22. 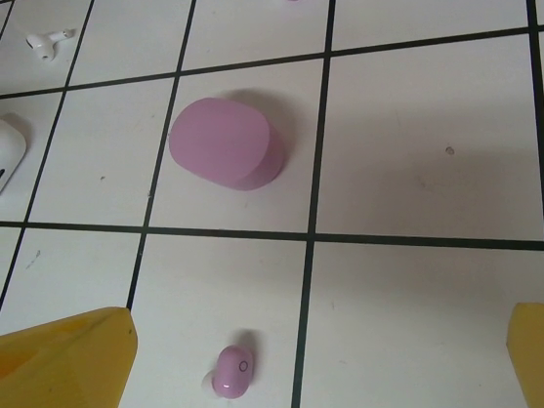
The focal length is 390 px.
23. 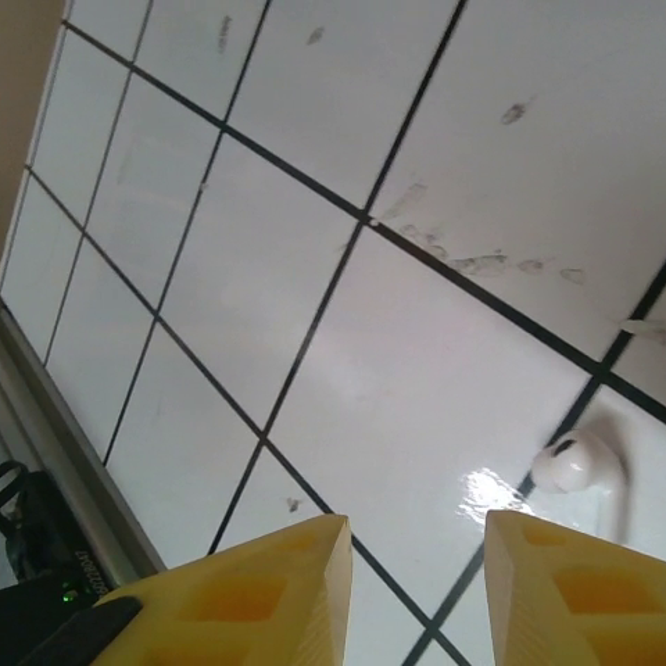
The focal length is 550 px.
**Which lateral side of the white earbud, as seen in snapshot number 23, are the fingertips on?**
left

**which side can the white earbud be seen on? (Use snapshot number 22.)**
left

